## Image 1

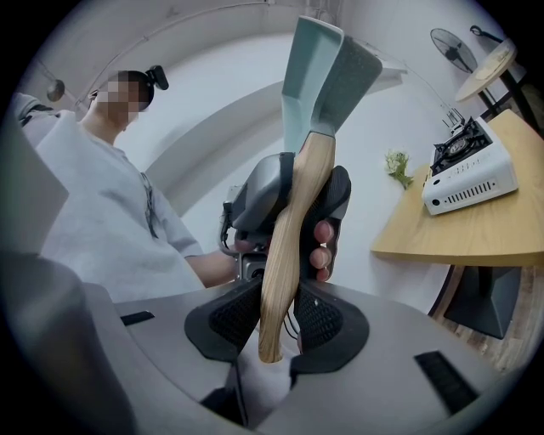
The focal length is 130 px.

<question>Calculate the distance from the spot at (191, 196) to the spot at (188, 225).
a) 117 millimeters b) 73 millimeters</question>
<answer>a</answer>
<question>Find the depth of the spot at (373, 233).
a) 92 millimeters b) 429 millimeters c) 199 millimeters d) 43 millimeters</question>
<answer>b</answer>
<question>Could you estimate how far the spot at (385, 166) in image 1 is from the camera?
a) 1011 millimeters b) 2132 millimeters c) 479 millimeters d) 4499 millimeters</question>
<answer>c</answer>
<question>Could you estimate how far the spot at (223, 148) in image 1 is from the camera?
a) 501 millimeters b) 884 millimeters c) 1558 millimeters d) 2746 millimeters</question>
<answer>a</answer>
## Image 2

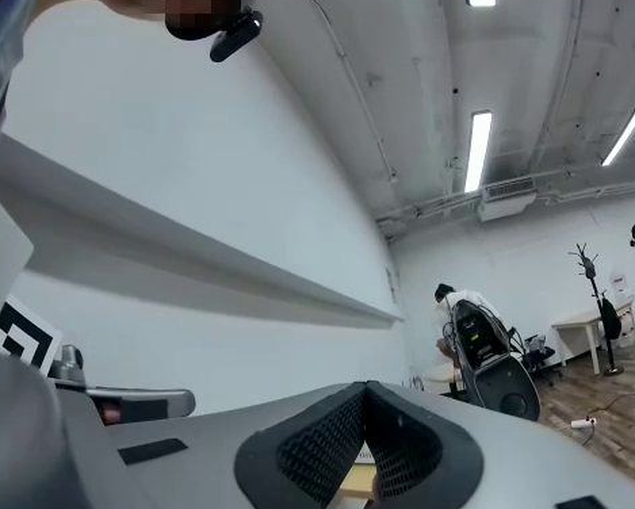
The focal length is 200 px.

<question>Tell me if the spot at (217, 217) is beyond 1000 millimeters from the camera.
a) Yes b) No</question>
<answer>b</answer>
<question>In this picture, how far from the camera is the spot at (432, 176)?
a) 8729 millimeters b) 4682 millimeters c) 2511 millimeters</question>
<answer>c</answer>
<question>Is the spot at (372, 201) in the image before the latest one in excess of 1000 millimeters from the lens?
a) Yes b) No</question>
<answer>b</answer>
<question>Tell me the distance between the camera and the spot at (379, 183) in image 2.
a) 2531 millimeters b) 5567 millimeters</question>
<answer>a</answer>
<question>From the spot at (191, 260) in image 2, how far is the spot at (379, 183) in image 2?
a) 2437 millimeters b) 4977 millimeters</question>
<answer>a</answer>
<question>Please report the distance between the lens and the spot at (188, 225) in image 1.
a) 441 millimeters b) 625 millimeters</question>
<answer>a</answer>
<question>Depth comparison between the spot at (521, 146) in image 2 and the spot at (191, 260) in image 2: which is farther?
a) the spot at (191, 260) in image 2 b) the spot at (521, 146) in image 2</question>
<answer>b</answer>
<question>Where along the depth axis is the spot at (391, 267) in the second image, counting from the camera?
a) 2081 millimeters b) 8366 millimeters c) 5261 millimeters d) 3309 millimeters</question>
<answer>d</answer>
